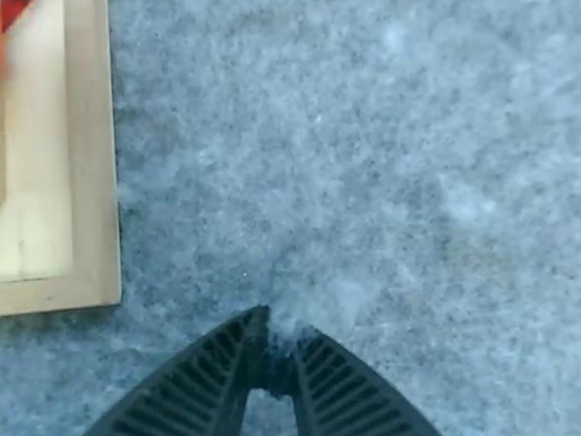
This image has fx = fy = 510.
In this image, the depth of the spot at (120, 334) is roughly 14.5 cm.
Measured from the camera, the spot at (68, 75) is 15.0 cm away.
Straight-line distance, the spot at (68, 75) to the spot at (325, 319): 10.1 cm.
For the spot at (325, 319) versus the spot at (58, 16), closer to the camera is the spot at (325, 319).
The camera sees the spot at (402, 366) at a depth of 12.9 cm.
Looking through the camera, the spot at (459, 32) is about 13.7 cm away.
